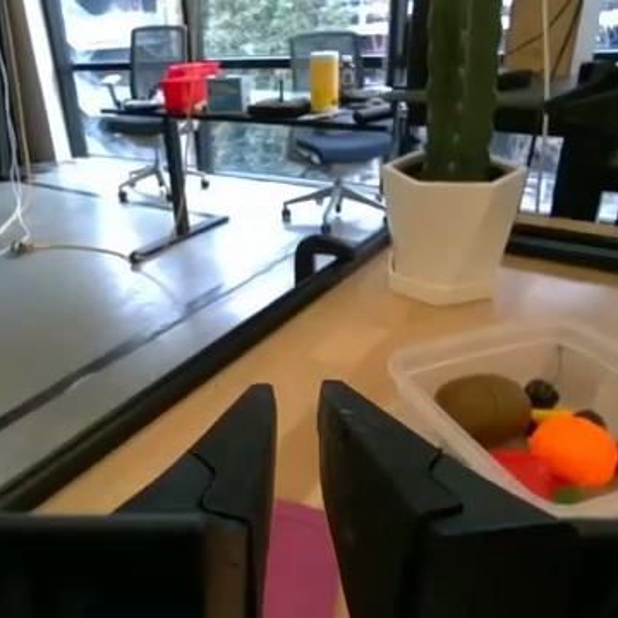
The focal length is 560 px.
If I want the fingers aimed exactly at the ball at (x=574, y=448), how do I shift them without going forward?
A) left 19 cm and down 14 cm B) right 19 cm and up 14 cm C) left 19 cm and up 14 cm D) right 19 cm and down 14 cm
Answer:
D)
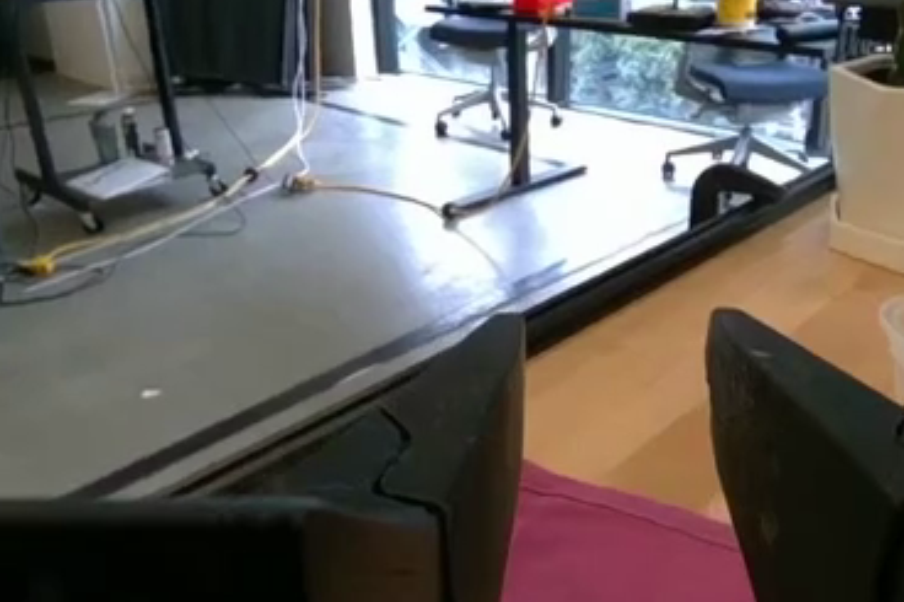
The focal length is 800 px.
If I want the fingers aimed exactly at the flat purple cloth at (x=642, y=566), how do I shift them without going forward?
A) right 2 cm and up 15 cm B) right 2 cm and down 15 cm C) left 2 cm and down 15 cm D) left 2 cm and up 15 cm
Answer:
B)
